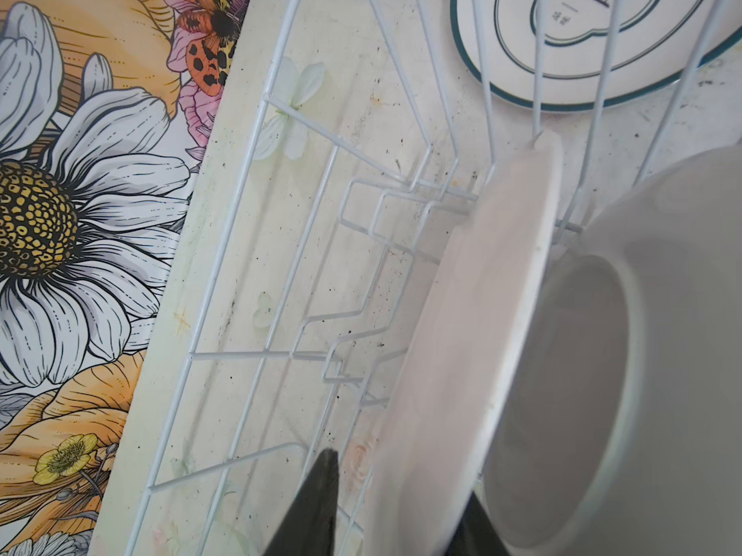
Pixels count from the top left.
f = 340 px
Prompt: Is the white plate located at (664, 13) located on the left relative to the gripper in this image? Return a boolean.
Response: false

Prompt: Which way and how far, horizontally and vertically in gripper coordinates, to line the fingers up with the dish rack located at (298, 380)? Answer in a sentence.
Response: You'd move 7.5 cm to the left and 12.6 cm down.

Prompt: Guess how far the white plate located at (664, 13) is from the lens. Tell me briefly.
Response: Around 18.3 cm.

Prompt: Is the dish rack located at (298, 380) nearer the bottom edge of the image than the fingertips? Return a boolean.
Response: False.

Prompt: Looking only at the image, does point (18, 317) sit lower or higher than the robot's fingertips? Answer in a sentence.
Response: In the image, point (18, 317) appears higher than the robot's fingertips.

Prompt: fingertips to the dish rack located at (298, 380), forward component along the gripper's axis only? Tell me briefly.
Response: The dish rack: 17.2 cm.

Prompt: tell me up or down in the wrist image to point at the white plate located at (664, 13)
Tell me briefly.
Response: Up in the wrist-cam view.

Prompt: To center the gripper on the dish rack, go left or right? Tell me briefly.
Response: Easy: left.

